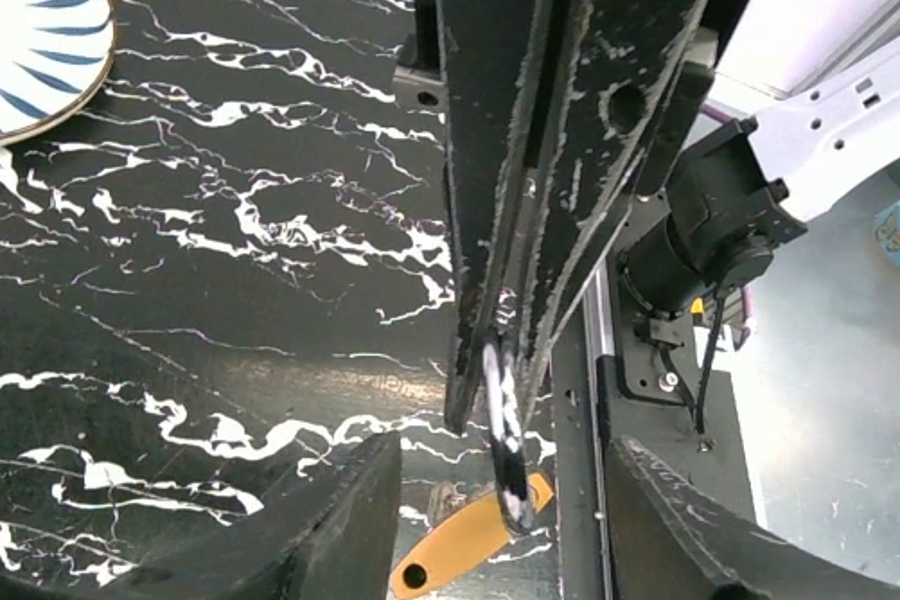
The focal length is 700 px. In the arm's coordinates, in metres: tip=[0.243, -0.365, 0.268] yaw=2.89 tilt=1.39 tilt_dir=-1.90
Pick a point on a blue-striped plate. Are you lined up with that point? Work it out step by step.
Blue-striped plate: pixel (24, 18)
Spot straight below the gripper: (502, 453)
Offset right in the picture ≈ -0.215 m
Offset up in the picture ≈ 0.318 m
Picture right, in the arm's axes = (cos(yaw), sin(yaw)) = (cos(2.89), sin(2.89)) = (-0.969, 0.249)
Picture up, in the arm's axes = (-sin(yaw), cos(yaw)) = (-0.249, -0.969)
Move = offset right · picture right + offset up · picture up = -0.215 · (-0.969, 0.249) + 0.318 · (-0.249, -0.969) = (0.129, -0.362) m
Goal = tip + move = (0.243, -0.365) + (0.129, -0.362) = (0.372, -0.727) m
Distance to move = √(0.129² + (-0.362)²) = 0.384 m
Lined up (within 0.02 m)? 0.384 ≥ 0.02, so no
